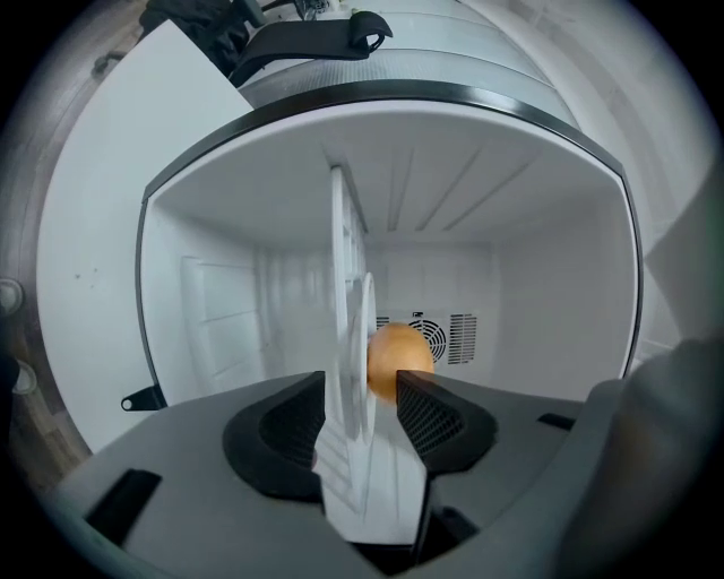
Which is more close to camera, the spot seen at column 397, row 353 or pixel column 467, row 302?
The spot seen at column 397, row 353
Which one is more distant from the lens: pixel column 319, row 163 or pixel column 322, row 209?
Pixel column 322, row 209
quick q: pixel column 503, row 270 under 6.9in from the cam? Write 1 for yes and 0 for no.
0
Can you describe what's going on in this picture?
A gripper with two dark, ridged fingers reaches into an open white compartment that looks like the inside of a small fridge. A rounded orange object sits between the fingers, next to an upright white rack and a white disc-like piece. Outside the compartment, there is a white surface on the left and a wood-look floor beyond it.
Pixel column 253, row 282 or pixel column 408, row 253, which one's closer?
Pixel column 253, row 282
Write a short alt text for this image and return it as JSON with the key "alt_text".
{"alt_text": "Wide-angle view of a two-fingered gripper reaching toward a round orange object inside an open white compartment."}
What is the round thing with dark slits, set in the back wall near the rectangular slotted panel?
A vent or fan grille
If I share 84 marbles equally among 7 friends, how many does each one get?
Each friend gets 12 marbles.
